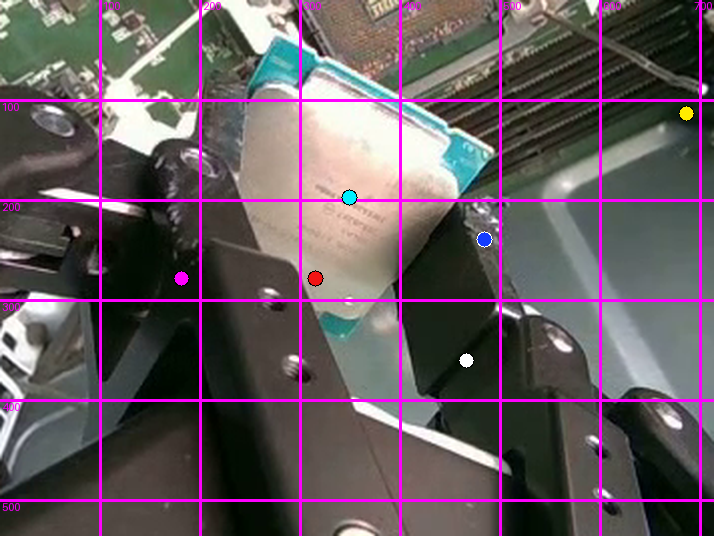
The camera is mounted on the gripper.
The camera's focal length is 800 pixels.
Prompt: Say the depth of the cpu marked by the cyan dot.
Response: 14.9cm

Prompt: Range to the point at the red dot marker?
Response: 15.6cm

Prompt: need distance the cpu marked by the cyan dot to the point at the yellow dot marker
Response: 18.7cm

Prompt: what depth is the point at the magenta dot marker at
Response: 9.4cm

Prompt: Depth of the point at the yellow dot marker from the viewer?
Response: 28.8cm

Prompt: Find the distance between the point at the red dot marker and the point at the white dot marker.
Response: 4.0cm

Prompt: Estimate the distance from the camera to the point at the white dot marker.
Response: 12.6cm

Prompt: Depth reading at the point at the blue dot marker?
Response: 14.3cm

